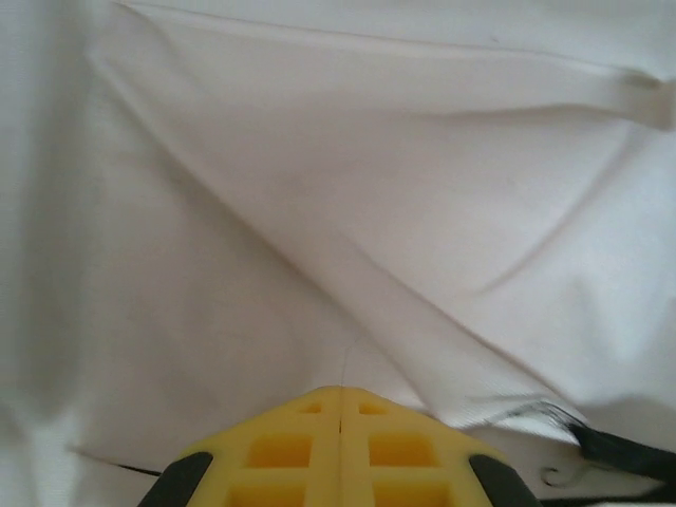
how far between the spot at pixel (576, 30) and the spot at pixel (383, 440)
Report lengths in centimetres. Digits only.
17.8
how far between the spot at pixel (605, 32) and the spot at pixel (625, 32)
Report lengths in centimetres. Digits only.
1.0
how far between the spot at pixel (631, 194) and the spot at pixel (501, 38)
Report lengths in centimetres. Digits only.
8.6
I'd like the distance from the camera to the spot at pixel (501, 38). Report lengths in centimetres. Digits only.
15.8
